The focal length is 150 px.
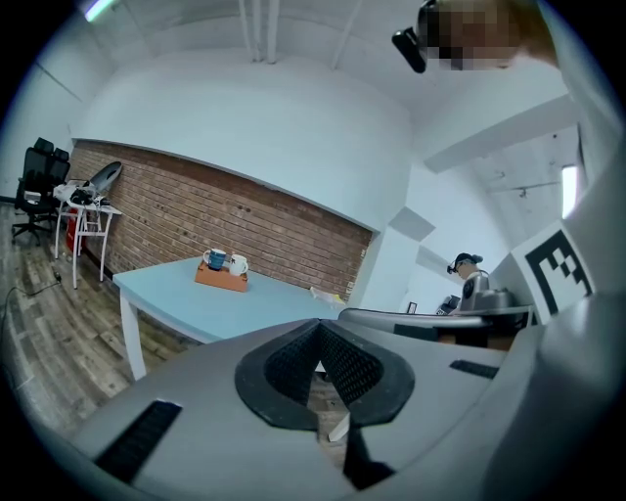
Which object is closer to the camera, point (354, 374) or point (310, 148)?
point (354, 374)

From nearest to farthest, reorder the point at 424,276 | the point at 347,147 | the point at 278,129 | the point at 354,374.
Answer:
the point at 354,374 < the point at 278,129 < the point at 347,147 < the point at 424,276

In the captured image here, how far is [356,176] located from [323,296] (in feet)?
3.208

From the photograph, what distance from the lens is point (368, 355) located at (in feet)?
0.201

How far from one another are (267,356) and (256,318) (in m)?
0.531

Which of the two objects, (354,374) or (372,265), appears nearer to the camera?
(354,374)

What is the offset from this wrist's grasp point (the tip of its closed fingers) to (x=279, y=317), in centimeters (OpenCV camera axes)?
(-16.2, 23.5, 47.3)

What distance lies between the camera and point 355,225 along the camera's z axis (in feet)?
4.140

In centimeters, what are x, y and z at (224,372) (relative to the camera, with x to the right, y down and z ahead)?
(-3.9, 5.3, 4.6)

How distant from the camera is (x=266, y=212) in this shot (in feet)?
3.630

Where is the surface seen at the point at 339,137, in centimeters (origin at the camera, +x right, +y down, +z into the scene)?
(20.0, -93.3, 105.3)

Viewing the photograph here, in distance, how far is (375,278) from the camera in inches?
43.73

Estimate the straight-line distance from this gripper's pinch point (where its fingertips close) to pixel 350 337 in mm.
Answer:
33

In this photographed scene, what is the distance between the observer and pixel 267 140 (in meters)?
0.945

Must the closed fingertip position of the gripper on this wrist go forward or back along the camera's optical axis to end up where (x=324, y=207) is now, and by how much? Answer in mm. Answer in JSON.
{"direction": "forward", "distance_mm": 992}

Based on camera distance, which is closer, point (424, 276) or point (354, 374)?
point (354, 374)

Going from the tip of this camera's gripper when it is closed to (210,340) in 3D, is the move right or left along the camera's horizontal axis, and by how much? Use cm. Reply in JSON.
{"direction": "left", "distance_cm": 30.8}

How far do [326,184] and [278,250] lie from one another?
0.627m

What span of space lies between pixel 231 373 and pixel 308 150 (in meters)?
1.261

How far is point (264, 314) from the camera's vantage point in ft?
1.848

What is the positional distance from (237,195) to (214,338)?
3.421ft

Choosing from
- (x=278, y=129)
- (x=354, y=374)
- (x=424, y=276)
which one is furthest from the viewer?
(x=424, y=276)

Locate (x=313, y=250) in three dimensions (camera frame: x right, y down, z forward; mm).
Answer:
(-19, 5, 1195)

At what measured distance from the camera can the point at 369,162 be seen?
111.2cm

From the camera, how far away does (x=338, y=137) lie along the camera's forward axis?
105.2cm

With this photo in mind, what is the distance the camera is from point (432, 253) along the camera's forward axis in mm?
1305

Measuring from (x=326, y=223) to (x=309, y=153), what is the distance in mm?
572
